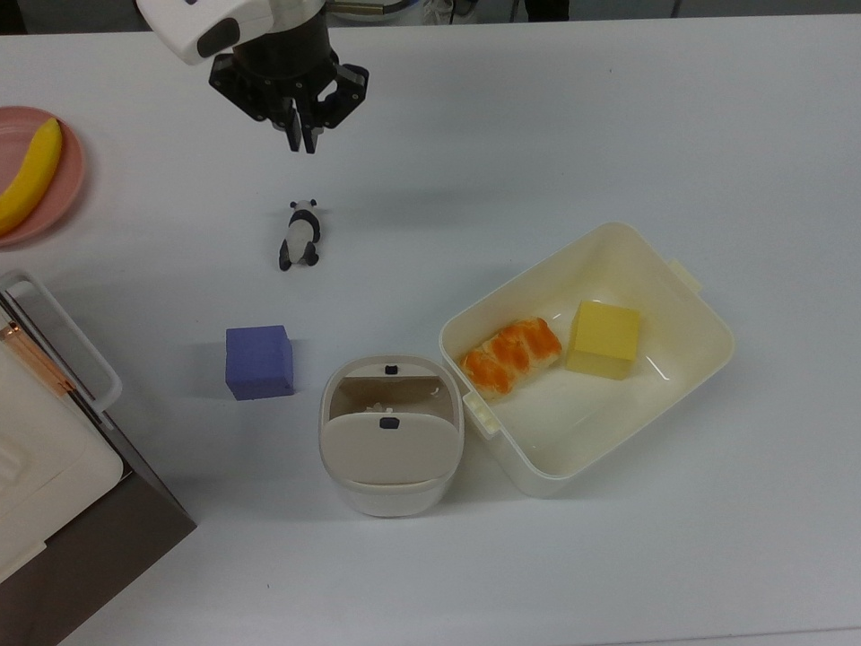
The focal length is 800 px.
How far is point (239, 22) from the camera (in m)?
0.532
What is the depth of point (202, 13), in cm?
52.1
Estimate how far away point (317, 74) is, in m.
0.635
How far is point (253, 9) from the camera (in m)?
0.527
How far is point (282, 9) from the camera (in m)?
0.538
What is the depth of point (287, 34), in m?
0.570
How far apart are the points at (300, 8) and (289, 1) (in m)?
0.013
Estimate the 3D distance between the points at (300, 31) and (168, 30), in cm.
9.4
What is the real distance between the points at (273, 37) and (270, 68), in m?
0.032
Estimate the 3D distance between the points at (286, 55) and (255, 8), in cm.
6.1
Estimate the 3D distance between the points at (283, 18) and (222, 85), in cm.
13.6
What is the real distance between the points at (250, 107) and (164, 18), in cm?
15.8
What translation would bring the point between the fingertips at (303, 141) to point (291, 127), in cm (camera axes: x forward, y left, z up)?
-2.6, 0.6, 0.6
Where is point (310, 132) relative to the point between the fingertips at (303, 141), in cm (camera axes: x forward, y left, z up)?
-2.9, -1.1, 0.1
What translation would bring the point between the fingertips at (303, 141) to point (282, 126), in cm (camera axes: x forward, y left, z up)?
-2.8, 1.5, 0.6
